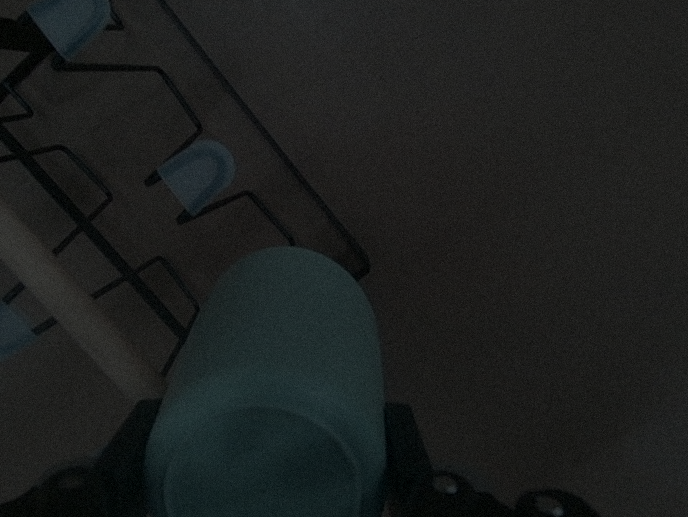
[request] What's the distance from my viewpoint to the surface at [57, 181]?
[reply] ~33.7 cm
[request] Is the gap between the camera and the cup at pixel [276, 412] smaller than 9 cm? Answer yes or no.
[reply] no
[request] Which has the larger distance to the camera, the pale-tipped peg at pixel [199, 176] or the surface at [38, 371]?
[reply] the surface at [38, 371]
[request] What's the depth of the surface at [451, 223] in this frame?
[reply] ~35.1 cm
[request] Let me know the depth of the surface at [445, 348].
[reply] ~37.8 cm
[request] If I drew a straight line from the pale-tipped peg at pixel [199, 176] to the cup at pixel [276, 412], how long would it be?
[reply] ~10.3 cm
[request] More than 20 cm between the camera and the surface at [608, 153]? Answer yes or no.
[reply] yes
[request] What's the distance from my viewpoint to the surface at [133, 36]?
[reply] ~31.1 cm
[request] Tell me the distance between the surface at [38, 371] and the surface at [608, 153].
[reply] ~40.1 cm
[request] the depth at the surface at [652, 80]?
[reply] ~32.6 cm
